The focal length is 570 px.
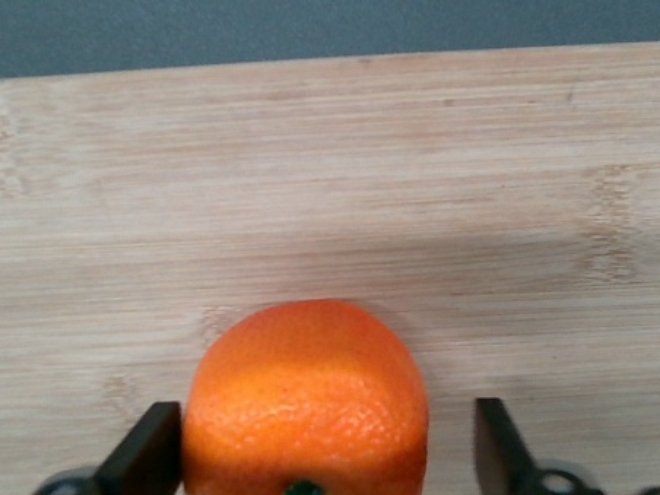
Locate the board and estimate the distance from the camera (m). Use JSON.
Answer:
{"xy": [510, 194], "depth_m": 0.168}

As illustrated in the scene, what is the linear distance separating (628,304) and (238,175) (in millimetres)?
128

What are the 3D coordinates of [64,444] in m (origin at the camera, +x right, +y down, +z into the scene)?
(-0.089, 0.066, 0.198)

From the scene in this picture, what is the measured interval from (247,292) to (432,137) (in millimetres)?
75

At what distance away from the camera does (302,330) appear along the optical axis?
14.8 centimetres

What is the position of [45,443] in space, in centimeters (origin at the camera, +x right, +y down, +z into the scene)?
(-9.5, 6.6, 19.8)

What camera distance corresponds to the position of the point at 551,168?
0.165 m

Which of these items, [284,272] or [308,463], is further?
[284,272]

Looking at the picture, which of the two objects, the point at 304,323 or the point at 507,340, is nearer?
the point at 304,323

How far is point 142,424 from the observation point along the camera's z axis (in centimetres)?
14.2

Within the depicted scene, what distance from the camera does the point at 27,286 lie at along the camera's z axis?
186mm

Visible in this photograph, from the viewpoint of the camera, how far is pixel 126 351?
0.188 meters

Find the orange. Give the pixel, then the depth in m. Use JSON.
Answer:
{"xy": [304, 432], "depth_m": 0.129}

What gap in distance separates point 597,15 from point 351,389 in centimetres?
13.3

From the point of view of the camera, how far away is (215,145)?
0.171m

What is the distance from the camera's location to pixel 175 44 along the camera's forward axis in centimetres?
17.5

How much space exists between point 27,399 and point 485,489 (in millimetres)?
149

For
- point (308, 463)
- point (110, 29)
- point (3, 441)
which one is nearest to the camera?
point (308, 463)

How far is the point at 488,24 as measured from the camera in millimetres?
167
